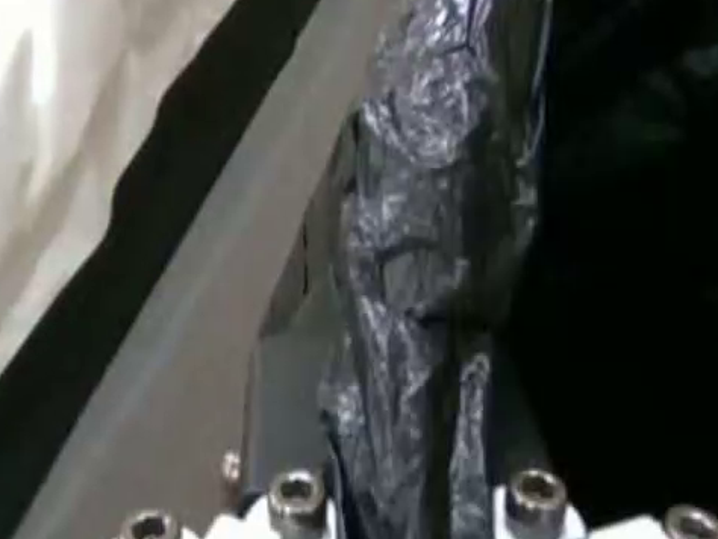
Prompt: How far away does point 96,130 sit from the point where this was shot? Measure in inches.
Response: 17.3 inches or so.

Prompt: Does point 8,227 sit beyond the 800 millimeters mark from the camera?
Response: Nope.

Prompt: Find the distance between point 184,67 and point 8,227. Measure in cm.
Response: Somewhere around 19.1 centimeters.

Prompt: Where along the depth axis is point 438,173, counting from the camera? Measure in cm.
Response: It's roughly 10.6 centimeters from the lens.

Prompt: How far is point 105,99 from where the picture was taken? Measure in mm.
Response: Depth: 446 millimeters.

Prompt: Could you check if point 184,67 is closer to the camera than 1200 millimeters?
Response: Yep.

